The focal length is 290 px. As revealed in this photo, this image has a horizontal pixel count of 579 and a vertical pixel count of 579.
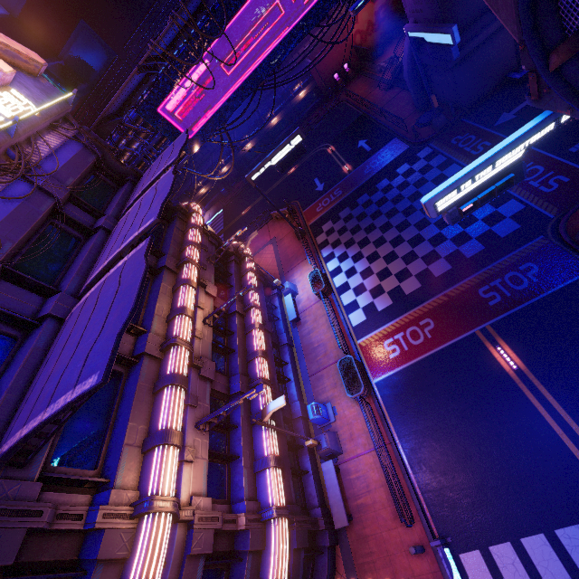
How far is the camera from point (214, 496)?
10141 mm

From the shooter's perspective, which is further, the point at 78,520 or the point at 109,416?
the point at 109,416

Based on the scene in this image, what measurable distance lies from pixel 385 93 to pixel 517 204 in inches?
869

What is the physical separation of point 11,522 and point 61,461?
1.96 metres

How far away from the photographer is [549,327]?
11.8 metres

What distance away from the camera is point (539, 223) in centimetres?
1418

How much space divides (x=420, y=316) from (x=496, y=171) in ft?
27.0

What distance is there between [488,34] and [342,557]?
29868 millimetres

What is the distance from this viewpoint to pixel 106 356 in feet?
15.5

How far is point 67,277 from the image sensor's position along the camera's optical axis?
32.6 feet

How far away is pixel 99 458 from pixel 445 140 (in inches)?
1043

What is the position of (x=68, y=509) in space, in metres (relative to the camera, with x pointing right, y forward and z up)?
(-4.84, 6.33, -4.82)

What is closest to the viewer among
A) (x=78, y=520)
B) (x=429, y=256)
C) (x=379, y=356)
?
(x=78, y=520)

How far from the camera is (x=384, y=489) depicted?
1234 centimetres

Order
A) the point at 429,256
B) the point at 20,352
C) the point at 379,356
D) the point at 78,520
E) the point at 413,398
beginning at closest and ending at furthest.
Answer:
the point at 78,520 → the point at 20,352 → the point at 413,398 → the point at 379,356 → the point at 429,256

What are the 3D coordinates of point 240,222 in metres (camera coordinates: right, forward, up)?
(-6.40, 37.59, 8.75)

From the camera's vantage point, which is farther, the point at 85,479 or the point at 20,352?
the point at 20,352

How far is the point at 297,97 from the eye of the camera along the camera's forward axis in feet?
129

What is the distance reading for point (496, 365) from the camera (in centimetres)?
1229

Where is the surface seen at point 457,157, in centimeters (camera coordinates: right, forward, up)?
(1145, 1975, 898)

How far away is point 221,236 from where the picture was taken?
3912cm

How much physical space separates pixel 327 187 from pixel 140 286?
25646mm

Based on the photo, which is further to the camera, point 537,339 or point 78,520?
point 537,339
